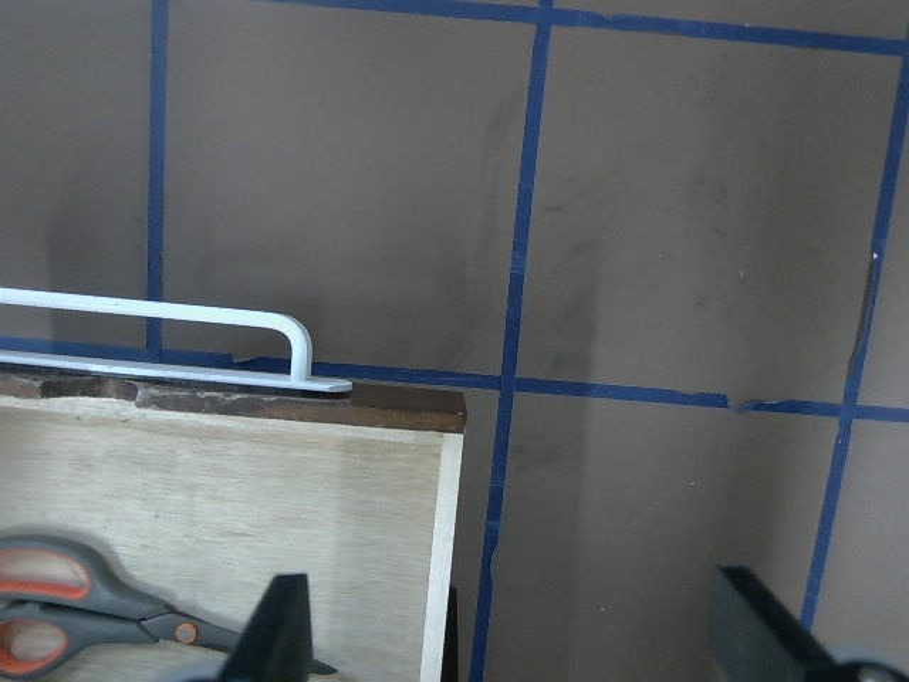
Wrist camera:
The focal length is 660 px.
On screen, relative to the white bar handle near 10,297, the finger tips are lower.
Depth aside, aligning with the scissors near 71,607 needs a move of 9 inches left and 4 inches down.
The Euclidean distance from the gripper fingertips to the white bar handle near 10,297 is 11 inches.
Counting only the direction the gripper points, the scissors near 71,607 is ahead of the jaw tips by 7 inches.
